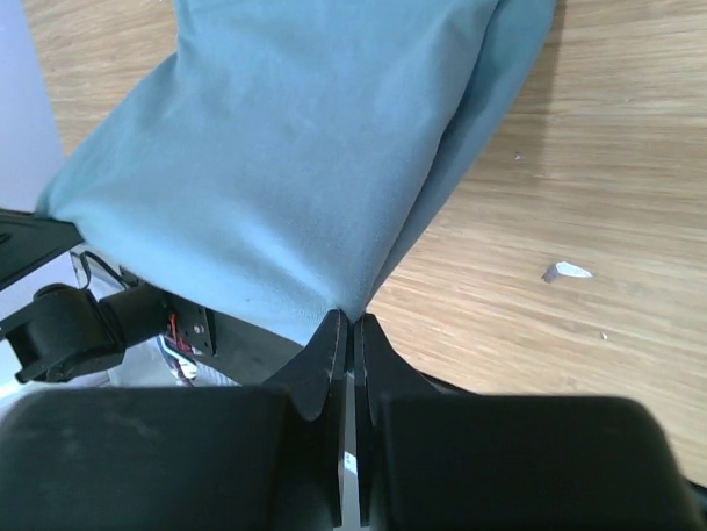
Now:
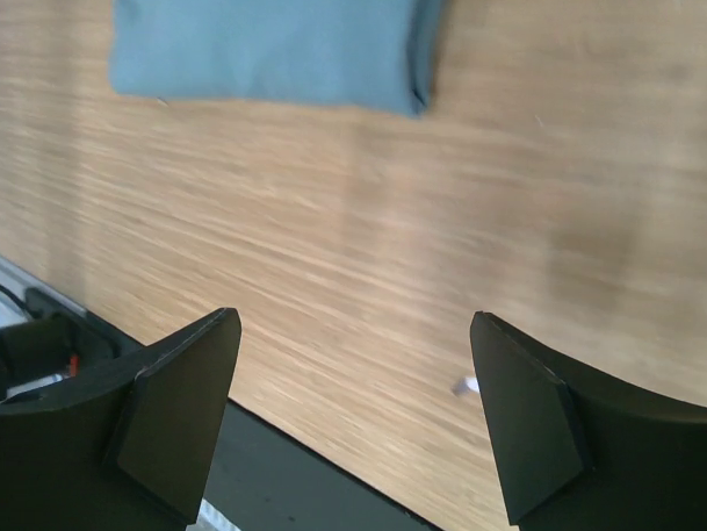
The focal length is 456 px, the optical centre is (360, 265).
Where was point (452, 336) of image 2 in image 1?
[534, 223]
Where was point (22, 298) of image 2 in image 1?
[119, 273]
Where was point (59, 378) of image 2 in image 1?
[162, 339]
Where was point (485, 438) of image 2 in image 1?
[582, 322]
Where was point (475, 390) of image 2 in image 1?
[569, 275]
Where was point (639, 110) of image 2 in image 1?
out of view
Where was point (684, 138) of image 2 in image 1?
out of view
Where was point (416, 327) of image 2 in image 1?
[495, 220]
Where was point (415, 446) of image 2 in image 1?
[508, 344]
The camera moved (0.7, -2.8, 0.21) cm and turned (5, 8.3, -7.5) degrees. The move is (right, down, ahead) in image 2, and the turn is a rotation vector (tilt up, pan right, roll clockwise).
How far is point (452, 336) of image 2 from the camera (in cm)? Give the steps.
Same point in image 1: (534, 223)
Lens distortion: small
With the camera's turn undone = (534, 223) rotated by (-5, -8.3, 7.5) degrees = (463, 282)
Shift in y = 282 - 336 = -54 px
Pixels from centre = 282 - 265 = 17 px
Depth = (focal length * move down - pixels from centre * move ahead) / shift = (456 * (-2.8) - 17 * 0.21) / (-54) = (-1276.8 - 3.57) / (-54) = -1280.37 / (-54) = 23.7 cm
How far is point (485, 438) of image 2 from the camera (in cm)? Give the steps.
Same point in image 1: (582, 322)
Lens distortion: small
With the camera's turn undone = (582, 322) rotated by (-5, -8.3, 7.5) degrees = (497, 382)
Shift in y = 382 - 438 = -56 px
Pixels from centre = 382 - 265 = 117 px
Depth = (focal length * move down - pixels from centre * move ahead) / shift = (456 * (-2.8) - 117 * 0.21) / (-56) = (-1276.8 - 24.57) / (-56) = -1301.37 / (-56) = 23.2 cm
